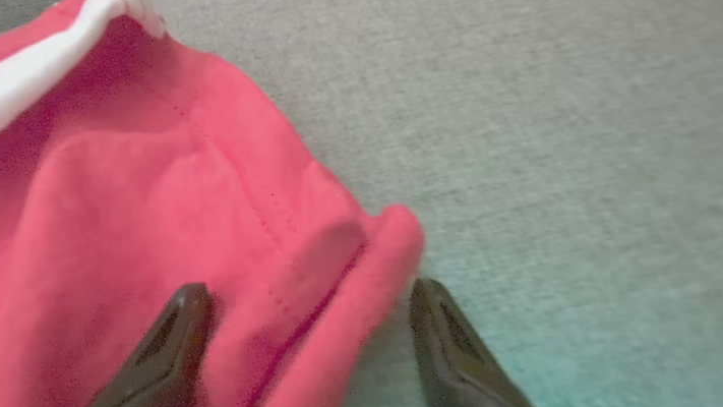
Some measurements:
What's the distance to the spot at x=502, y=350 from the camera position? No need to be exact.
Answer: 10 centimeters
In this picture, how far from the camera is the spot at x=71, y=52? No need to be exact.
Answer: 11 centimeters
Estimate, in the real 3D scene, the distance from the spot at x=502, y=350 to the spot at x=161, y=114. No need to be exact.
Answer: 10 centimeters
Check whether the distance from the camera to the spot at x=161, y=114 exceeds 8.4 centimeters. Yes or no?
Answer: yes
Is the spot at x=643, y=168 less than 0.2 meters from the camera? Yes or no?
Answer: yes
